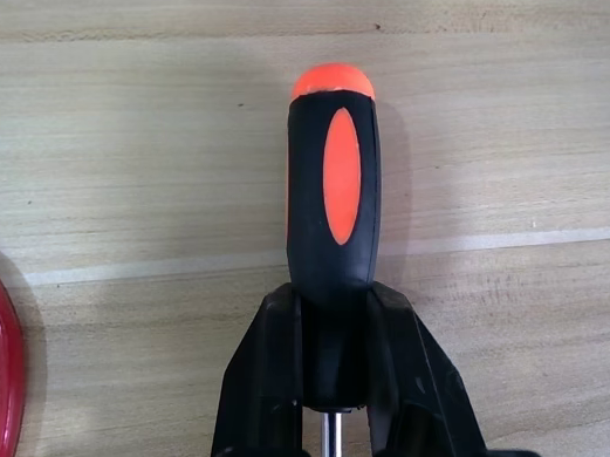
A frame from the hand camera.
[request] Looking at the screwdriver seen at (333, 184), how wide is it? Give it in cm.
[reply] 2.2cm
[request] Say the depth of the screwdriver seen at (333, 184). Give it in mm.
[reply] 105mm
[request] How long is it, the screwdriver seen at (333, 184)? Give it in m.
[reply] 0.058m
